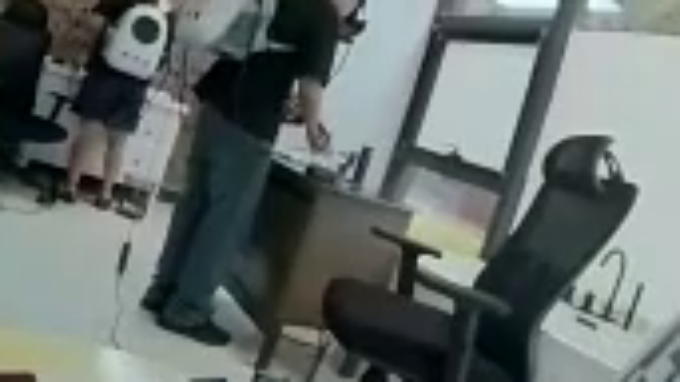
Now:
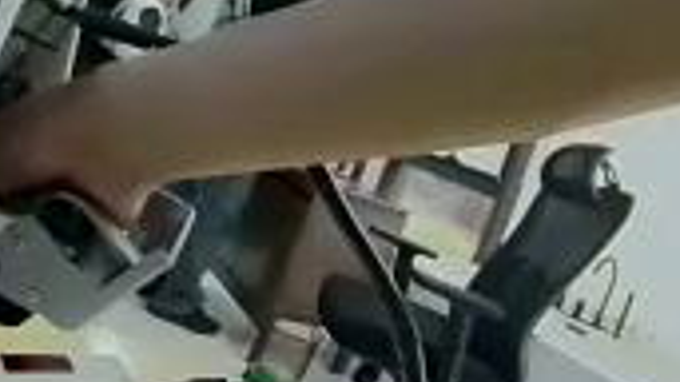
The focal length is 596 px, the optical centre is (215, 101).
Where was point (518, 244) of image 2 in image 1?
[524, 239]
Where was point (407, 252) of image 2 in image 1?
[411, 252]
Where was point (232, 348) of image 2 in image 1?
[240, 356]
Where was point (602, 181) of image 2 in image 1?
[605, 171]
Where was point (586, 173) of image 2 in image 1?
[589, 164]
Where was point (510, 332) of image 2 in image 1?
[518, 328]
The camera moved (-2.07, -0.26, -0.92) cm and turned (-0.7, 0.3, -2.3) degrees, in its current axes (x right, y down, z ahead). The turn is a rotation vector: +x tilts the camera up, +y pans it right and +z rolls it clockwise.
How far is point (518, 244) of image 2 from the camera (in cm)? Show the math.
Same point in image 1: (524, 239)
Lens distortion: too large to triangulate
Depth ≈ 152.4 cm
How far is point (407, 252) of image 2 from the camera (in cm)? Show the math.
Same point in image 1: (411, 252)
Lens distortion: too large to triangulate
Depth ≈ 176.3 cm
